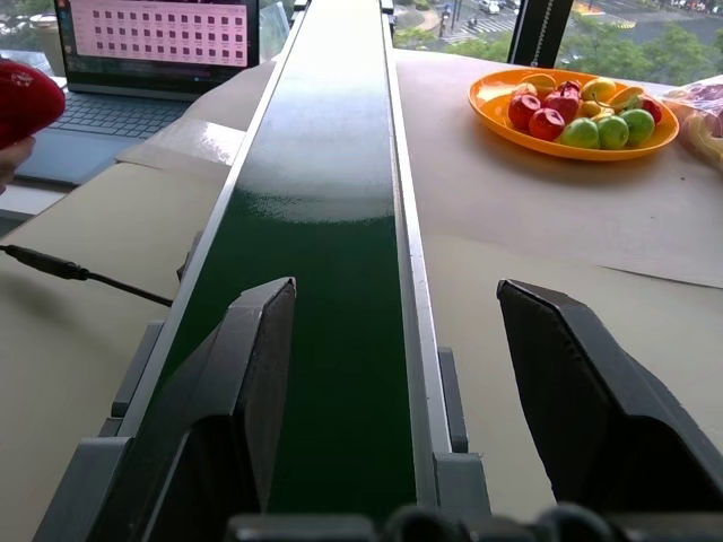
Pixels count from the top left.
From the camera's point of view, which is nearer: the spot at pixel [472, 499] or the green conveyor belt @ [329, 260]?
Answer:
spot at pixel [472, 499]
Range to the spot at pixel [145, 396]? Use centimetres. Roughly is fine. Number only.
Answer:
13
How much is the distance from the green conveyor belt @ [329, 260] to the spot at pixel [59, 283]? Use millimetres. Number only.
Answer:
195
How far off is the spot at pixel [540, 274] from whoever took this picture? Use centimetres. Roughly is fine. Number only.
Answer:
29
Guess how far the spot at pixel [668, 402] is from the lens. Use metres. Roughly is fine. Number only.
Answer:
0.06
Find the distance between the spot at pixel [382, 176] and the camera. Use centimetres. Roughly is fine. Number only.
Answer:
20
